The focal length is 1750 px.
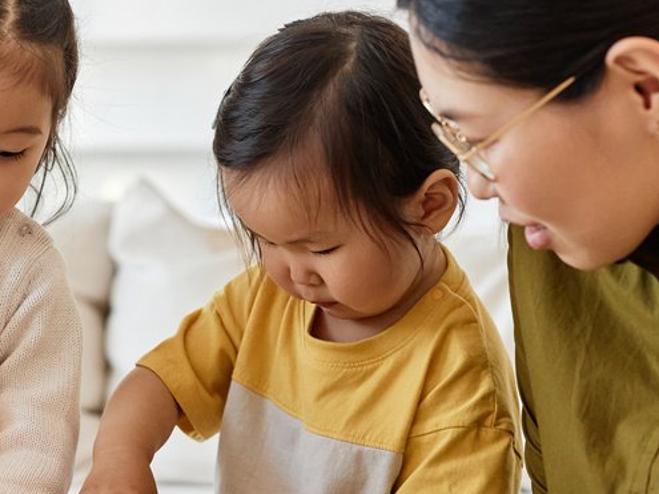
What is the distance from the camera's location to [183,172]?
6782 millimetres

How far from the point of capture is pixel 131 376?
1576 mm

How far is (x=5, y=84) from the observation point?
146 centimetres

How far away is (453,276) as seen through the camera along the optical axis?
155cm

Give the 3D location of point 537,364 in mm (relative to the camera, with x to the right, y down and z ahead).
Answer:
(157, 89, 1337)

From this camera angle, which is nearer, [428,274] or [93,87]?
[428,274]

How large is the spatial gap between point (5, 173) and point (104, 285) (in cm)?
147

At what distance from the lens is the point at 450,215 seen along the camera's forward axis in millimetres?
1497

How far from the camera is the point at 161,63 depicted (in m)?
6.83

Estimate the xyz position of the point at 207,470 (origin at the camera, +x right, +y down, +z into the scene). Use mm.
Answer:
(-192, 350, 2723)

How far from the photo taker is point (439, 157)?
58.6 inches

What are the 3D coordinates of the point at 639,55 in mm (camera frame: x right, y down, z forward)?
(189, -117, 1078)

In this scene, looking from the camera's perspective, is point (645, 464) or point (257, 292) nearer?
point (645, 464)

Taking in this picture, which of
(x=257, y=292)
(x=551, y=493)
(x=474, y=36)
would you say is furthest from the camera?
(x=257, y=292)

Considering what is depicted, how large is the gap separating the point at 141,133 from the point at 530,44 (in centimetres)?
578

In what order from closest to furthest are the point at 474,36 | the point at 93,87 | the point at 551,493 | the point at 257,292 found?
the point at 474,36 → the point at 551,493 → the point at 257,292 → the point at 93,87

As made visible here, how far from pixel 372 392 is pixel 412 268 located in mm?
113

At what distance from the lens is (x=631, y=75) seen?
3.58 feet

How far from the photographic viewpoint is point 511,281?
1383 mm

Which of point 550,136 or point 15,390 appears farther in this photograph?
point 15,390

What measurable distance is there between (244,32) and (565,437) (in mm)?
5642

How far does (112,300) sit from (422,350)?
59.8 inches

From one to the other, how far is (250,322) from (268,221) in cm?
17
